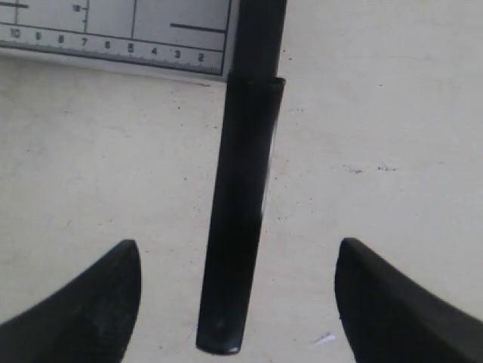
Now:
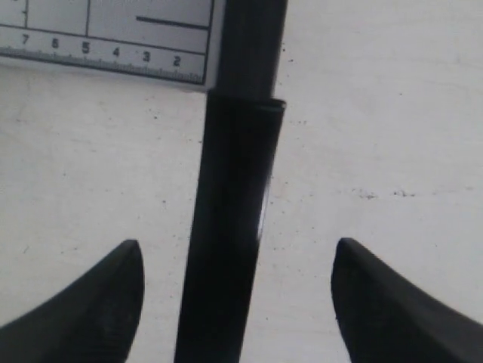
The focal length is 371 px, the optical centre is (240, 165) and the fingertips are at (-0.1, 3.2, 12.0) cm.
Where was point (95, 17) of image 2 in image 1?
[139, 24]
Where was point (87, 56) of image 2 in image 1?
[132, 54]
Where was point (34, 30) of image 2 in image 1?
[91, 35]
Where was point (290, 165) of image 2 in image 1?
[291, 146]
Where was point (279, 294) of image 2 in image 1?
[283, 259]
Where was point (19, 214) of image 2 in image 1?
[64, 191]
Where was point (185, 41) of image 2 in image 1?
[207, 41]
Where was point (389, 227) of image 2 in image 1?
[375, 198]
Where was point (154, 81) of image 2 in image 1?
[181, 73]
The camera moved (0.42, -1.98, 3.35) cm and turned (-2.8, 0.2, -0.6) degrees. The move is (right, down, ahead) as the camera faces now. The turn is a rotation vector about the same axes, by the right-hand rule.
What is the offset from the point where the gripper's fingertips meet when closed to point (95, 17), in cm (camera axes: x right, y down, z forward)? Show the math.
Same point in image 1: (139, 24)
Lens distortion: small
Without the rotation = (139, 24) rotated by (2.8, -0.2, 0.6) degrees = (137, 2)
Shift in x = 137 - 95 = 42 px
Pixels from centre = 137 - 240 = -103 px
Depth = (focal length * move right - pixels from centre * move ahead) / shift = (371 * 0.42 - (-103) * 3.35) / 42 = (155.82 - (-345.05)) / 42 = 500.87 / 42 = 11.9 cm
Right of the camera = (x - centre x) * depth / focal length = (95 - 240) * 11.9 / 371 = -4.7 cm
Down from the camera = (y - centre y) * depth / focal length = (17 - 165) * 11.9 / 371 = -4.7 cm
From the fingertips = (right, down, depth) - fingertips = (-4.7, -4.7, 11.9) - (-0.1, 3.2, 12.0) = (-4.6, -7.9, -0.1) cm
Between the fingers? no
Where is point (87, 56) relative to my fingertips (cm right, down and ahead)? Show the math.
Same point in image 1: (132, 54)
Lens distortion: small
Without the rotation = (132, 54) rotated by (2.8, -0.2, 0.6) degrees = (130, 33)
Shift in x = 130 - 87 = 43 px
Pixels from centre = 130 - 240 = -110 px
Depth = (focal length * move right - pixels from centre * move ahead) / shift = (371 * 0.42 - (-110) * 3.35) / 43 = (155.82 - (-368.5)) / 43 = 524.32 / 43 = 12.2 cm
Right of the camera = (x - centre x) * depth / focal length = (87 - 240) * 12.2 / 371 = -5.0 cm
Down from the camera = (y - centre y) * depth / focal length = (56 - 165) * 12.2 / 371 = -3.6 cm
From the fingertips = (right, down, depth) - fingertips = (-5.0, -3.6, 12.2) - (-0.1, 3.2, 12.0) = (-4.9, -6.8, 0.2) cm
Between the fingers? no
